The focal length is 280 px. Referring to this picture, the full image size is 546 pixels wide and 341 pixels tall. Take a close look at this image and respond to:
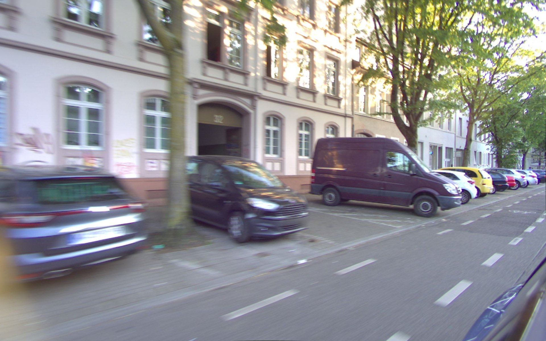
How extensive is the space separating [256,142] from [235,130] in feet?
4.47

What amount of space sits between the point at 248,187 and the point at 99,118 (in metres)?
6.18

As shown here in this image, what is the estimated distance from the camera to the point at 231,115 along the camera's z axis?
1243 centimetres

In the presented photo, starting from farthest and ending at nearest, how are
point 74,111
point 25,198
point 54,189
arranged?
point 74,111, point 54,189, point 25,198

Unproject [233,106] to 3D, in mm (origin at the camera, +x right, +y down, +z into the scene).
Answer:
(-1572, -2575, 12417)

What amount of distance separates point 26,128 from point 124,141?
2419mm

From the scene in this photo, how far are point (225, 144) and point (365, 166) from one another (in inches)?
275

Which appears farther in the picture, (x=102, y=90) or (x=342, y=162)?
(x=342, y=162)

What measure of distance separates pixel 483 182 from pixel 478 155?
81.8 feet

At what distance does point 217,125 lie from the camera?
579 inches

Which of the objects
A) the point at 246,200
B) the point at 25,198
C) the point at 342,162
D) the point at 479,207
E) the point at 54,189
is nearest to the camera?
the point at 25,198

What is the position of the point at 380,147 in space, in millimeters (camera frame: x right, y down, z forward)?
(3939, -662, 10009)

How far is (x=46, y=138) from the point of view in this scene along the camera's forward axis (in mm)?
7910

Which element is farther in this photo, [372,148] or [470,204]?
[470,204]

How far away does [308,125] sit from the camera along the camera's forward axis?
15478 millimetres

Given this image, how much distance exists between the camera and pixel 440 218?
887 cm

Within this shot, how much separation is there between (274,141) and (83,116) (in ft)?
26.7

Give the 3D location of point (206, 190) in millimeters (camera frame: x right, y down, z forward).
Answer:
(-1417, 514, 6371)

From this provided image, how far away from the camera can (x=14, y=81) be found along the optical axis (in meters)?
7.43

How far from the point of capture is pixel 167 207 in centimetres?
559

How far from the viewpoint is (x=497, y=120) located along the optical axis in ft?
74.2

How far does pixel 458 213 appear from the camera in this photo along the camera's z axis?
979cm

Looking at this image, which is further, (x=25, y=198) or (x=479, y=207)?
(x=479, y=207)
